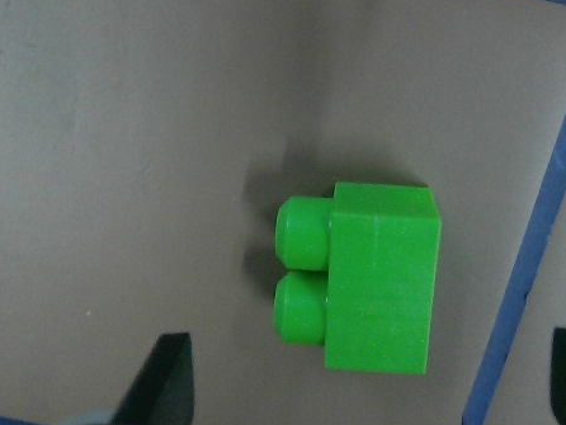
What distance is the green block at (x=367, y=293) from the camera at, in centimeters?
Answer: 20.4 cm
